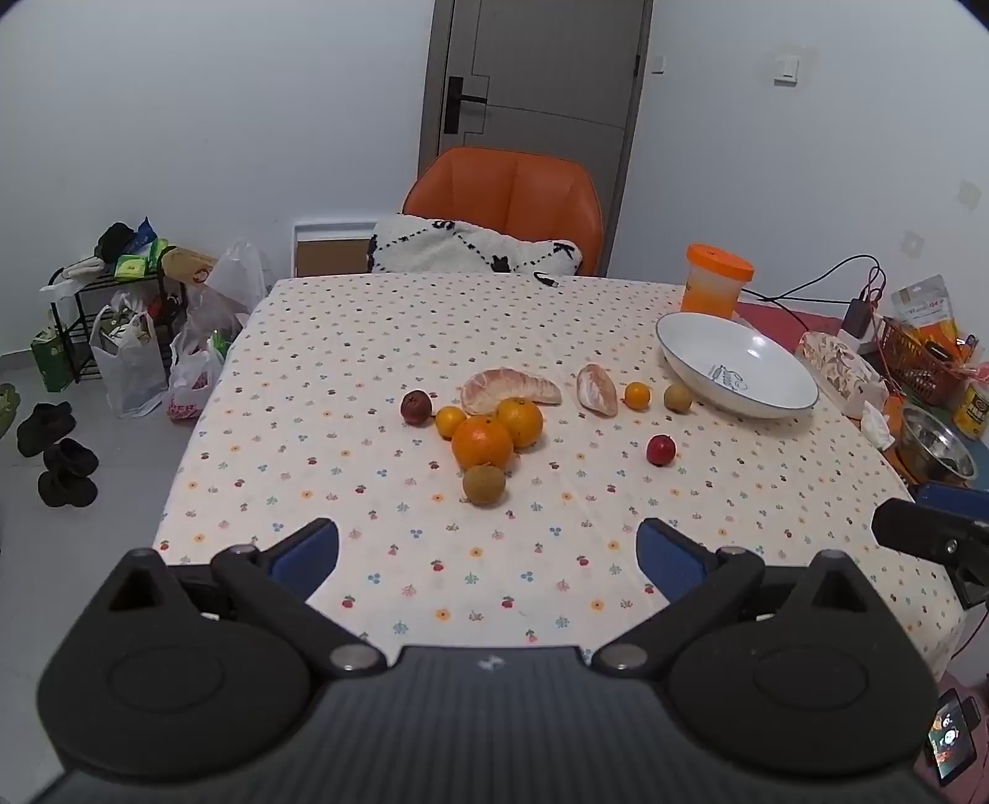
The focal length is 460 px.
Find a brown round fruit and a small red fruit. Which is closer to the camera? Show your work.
Brown round fruit: at (482, 481), depth ≈ 28.7 cm
Small red fruit: at (661, 450), depth ≈ 33.9 cm
Depths: 28.7 < 33.9
Closer to the camera: brown round fruit
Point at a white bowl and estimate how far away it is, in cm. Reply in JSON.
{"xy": [740, 370], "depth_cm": 48.6}
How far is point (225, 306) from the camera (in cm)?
145.3
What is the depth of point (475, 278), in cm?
62.6
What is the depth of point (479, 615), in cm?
23.1
